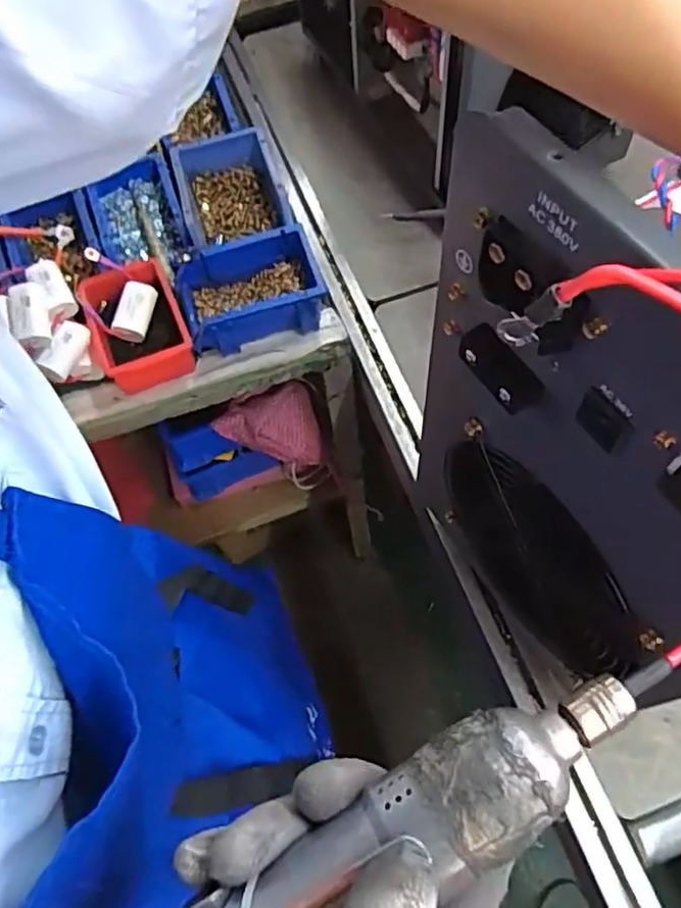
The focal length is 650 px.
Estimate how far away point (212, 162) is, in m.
0.78
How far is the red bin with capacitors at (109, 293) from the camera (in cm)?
75.2
